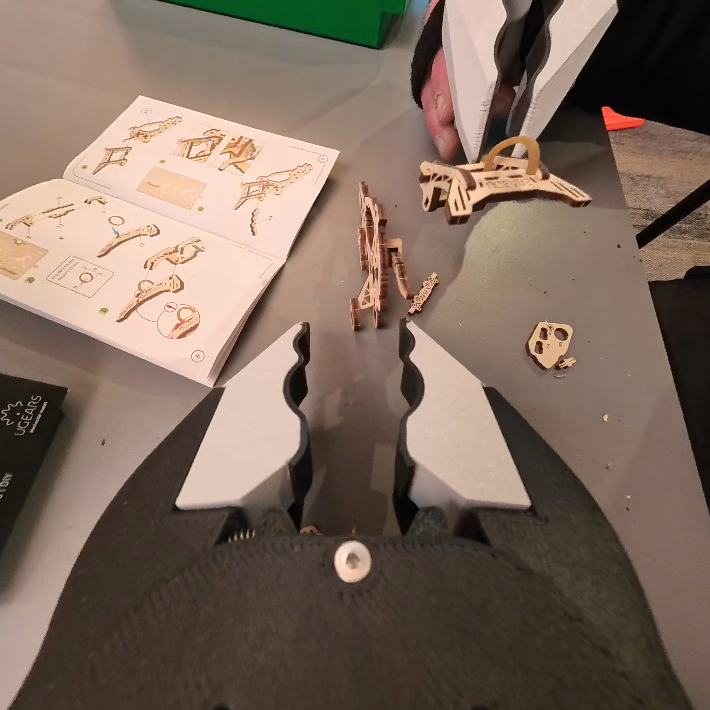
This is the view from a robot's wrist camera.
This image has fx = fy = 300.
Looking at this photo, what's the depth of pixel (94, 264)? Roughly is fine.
It's about 17 cm away.

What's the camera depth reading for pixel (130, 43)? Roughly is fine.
I'd say 25 cm.

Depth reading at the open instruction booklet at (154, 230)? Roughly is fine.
About 18 cm.

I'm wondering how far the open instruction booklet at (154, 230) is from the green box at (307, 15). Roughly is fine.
approx 24 cm

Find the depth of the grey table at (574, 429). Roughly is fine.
Depth: 16 cm.

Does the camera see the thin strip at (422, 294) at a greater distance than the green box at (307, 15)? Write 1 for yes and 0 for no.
0

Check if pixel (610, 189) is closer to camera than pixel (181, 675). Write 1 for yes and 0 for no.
0

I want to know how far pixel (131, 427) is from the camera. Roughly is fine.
It's 15 cm away.

